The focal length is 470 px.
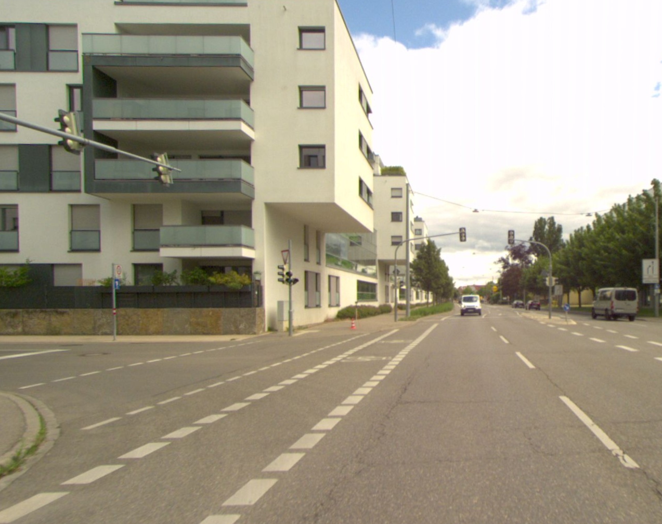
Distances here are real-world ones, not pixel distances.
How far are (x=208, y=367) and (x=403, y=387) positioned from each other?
637 centimetres

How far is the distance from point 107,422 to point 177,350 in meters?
10.7

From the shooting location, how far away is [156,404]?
29.6 ft

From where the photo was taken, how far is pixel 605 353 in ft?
33.9

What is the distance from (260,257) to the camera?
81.4 ft

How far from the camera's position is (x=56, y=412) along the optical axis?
29.7 feet

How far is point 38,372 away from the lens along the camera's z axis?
14354mm

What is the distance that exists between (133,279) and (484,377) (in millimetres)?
21154

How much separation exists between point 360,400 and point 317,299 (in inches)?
977

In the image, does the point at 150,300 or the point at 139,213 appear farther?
the point at 139,213

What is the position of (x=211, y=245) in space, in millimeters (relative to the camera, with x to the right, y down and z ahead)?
(-4868, -637, 23874)

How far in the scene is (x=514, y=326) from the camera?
2087 centimetres

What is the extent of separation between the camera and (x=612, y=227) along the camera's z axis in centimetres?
4307

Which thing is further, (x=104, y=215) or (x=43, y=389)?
(x=104, y=215)

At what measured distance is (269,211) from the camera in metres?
25.4

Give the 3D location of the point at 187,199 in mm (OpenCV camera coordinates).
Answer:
(-6221, -2816, 25646)

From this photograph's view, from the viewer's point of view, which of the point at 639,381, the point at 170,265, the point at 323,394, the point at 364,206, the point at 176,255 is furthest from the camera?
the point at 364,206

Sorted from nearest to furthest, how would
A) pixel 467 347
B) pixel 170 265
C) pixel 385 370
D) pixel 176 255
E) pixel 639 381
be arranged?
pixel 639 381 < pixel 385 370 < pixel 467 347 < pixel 176 255 < pixel 170 265

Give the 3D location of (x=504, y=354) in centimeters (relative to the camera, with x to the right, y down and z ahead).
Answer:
(445, 235, 1134)

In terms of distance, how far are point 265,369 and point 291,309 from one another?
12.9m

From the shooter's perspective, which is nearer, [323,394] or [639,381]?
[639,381]

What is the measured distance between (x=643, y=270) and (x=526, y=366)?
105ft

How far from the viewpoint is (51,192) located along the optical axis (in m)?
27.8
